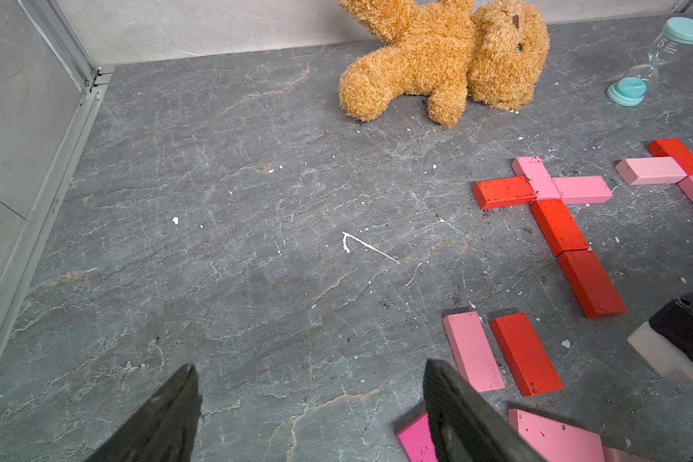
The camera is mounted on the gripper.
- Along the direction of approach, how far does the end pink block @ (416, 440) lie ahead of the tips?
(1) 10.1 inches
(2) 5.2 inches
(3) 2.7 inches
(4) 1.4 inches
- 3
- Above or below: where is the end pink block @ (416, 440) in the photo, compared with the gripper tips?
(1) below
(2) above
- 1
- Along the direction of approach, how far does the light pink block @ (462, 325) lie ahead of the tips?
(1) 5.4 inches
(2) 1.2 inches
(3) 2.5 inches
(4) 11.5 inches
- 1
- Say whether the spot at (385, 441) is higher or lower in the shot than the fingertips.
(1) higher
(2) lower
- 2
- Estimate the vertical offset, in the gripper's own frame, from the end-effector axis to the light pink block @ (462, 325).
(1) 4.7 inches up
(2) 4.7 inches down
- 2
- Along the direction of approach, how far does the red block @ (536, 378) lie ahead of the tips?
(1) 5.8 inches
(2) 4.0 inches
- 2
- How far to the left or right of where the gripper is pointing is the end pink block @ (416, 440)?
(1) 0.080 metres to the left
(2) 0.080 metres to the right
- 2
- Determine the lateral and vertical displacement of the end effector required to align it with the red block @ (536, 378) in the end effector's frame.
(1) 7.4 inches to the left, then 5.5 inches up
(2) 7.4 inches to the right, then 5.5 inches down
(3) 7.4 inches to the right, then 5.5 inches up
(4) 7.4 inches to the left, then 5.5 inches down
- 2
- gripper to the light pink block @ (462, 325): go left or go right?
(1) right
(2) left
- 1
